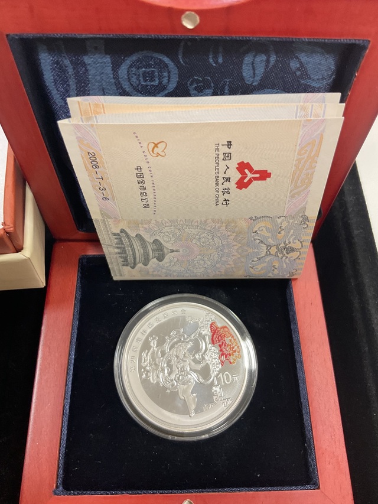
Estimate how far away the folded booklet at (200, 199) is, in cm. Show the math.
Opposite edges: (57, 123), (342, 121)
Real size ≈ 8.6 cm
Size in the image = √((342 - 57)² + (123 - 121)²) = 285 px
Focal length ≈ 420 px
Distance from the camera = focal length × real size / size in the image = 420 × 8.6 / 285 = 12.7 cm
